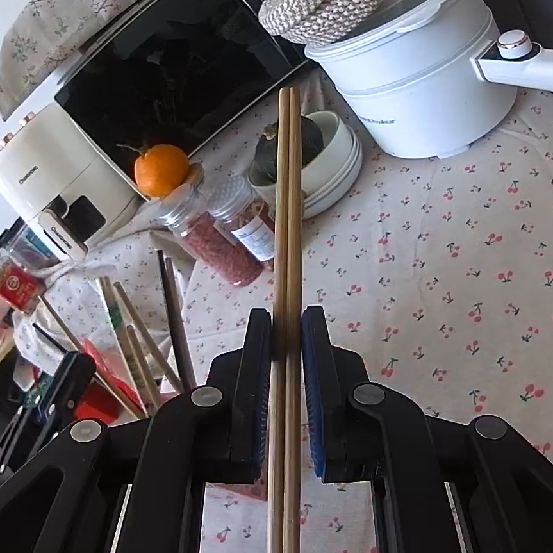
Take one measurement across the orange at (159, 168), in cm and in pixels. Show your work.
Real size ≈ 8.4 cm
Opposite edges: (137, 187), (183, 150)
Apparent size = √((183 − 137)² + (187 − 150)²) = 59 px
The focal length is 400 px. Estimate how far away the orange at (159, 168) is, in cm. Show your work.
Distance = focal length × real size / apparent size = 400 × 8.4 / 59 = 56.9 cm
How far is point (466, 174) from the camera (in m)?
0.407
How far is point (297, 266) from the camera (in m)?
0.134
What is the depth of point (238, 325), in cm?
46.5
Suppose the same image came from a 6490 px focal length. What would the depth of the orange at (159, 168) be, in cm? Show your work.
Distance = focal length × real size / apparent size = 6490 × 8.4 / 59 = 924.0 cm
